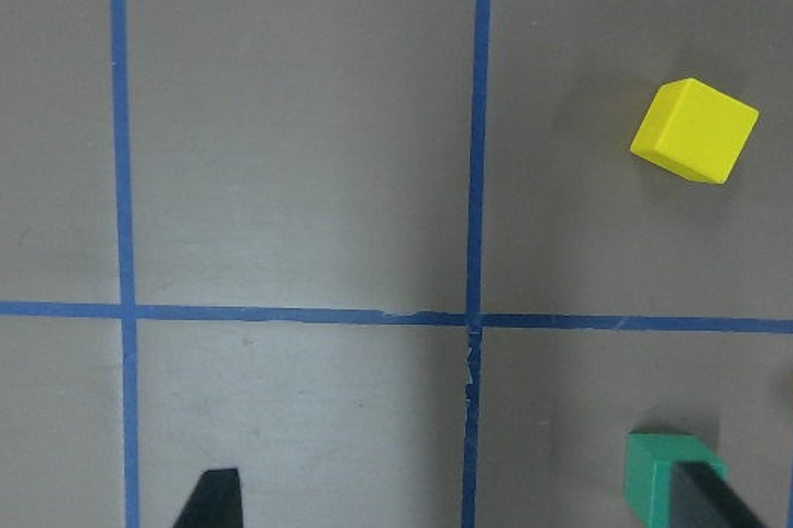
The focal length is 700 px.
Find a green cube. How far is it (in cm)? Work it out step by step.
Pixel: (652, 454)
Endpoints: (627, 502), (695, 439)
Apparent size = √((695 − 627)² + (502 − 439)²) = 93 px
True size ≈ 6.4 cm
Depth = focal length × true size / apparent size = 700 × 6.4 / 93 = 48.2 cm
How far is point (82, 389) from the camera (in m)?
0.493
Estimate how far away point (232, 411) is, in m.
0.496
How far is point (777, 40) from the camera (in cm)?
47.5
